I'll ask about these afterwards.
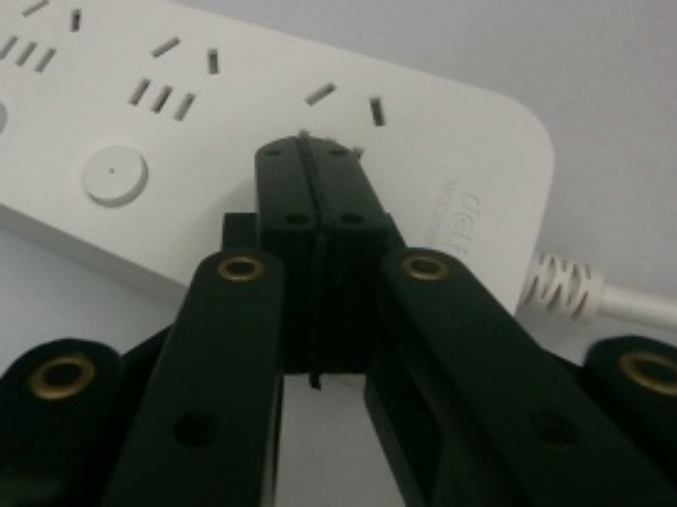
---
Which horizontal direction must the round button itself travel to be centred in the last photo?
right
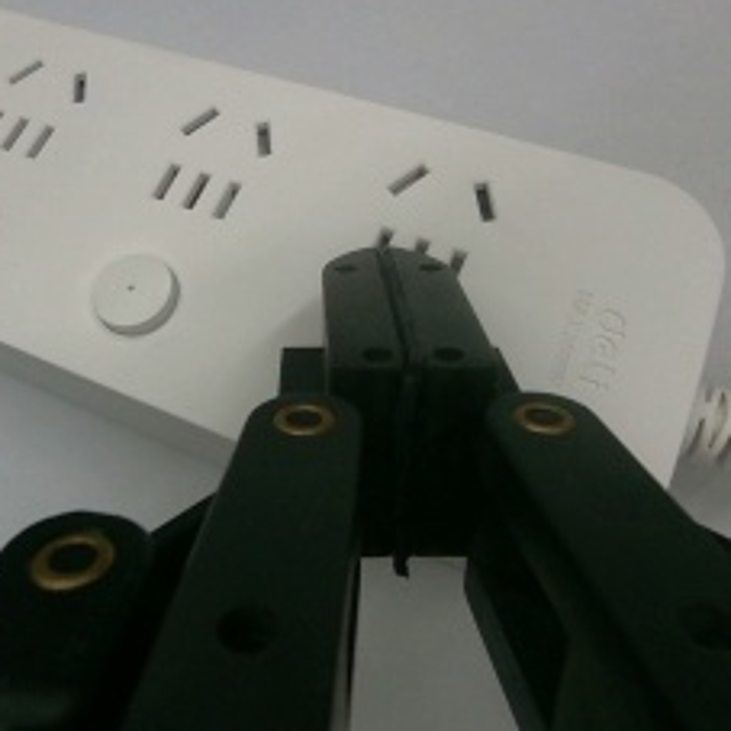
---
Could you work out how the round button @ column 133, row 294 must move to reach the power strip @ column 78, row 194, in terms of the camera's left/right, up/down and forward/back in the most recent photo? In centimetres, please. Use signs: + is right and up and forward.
[-1.4, 2.0, 1.4]
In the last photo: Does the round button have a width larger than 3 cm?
no
